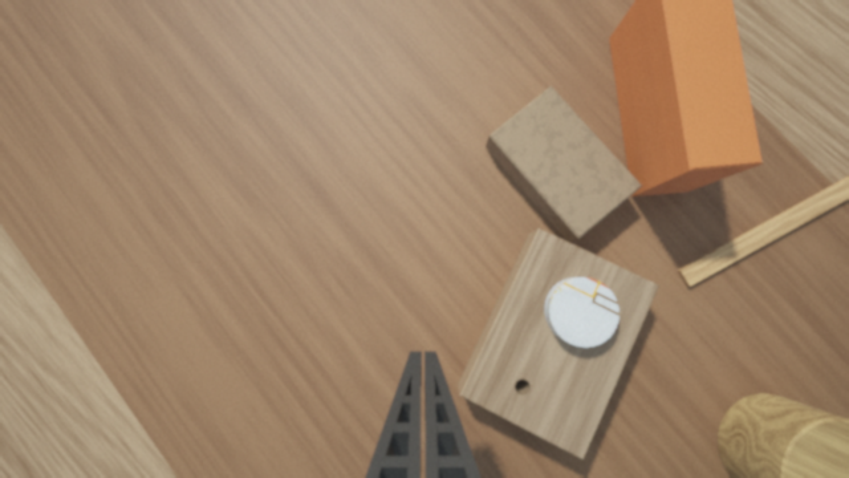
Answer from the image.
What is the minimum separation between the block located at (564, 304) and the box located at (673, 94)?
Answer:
approx. 0.039 m
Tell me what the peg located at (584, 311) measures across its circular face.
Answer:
approx. 0.029 m
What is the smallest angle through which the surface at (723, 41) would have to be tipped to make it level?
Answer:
approx. 0 deg
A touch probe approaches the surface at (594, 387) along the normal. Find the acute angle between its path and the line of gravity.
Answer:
approx. 0 deg
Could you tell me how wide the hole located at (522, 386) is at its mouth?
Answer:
approx. 0.007 m
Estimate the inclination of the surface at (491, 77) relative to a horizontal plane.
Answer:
approx. 0 deg
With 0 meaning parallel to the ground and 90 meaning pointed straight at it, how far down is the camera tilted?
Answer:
approx. 83 deg
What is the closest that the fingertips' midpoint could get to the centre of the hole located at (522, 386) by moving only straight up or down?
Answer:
approx. 0.045 m
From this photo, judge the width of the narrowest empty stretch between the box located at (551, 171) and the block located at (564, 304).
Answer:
approx. 0.005 m
